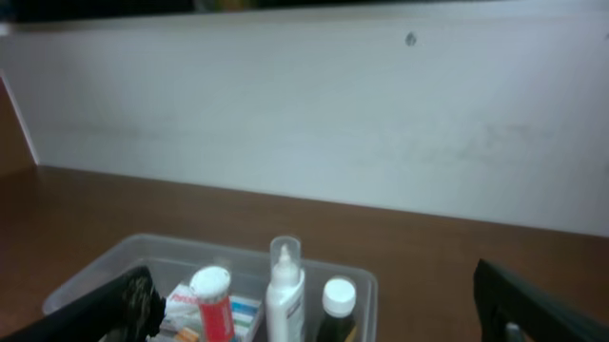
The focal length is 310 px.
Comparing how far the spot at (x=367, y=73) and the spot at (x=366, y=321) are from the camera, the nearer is the spot at (x=366, y=321).
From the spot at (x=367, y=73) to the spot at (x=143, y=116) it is 551 mm.
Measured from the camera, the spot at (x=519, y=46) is 494 mm away.
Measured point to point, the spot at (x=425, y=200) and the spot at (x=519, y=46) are 314 mm apart.
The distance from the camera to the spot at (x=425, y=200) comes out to 634 mm.
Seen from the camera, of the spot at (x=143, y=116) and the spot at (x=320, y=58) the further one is the spot at (x=143, y=116).
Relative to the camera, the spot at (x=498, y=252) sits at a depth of 518 mm.
